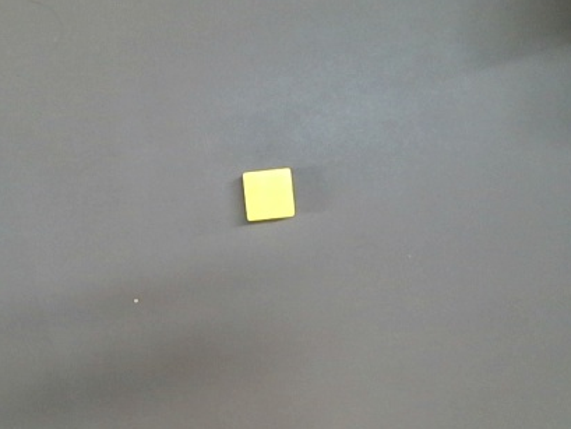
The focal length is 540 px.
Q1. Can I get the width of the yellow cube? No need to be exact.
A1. about 5 cm

